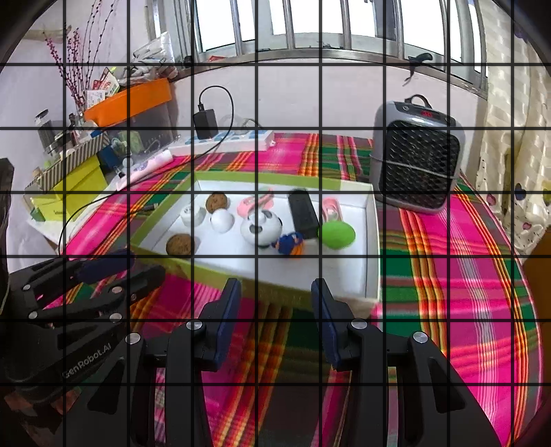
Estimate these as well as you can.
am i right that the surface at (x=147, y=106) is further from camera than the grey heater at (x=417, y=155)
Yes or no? Yes.
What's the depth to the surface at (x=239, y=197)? 28.1 cm.
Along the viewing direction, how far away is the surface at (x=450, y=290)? 14.8 cm.
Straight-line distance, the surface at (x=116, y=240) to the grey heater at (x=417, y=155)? 40.5 cm.
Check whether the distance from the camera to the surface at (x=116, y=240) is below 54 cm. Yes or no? Yes.
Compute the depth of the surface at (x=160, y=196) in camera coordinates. 31.7 cm.
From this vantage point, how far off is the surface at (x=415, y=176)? 20.0 cm.
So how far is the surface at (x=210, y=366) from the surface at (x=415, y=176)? 25.6 cm.
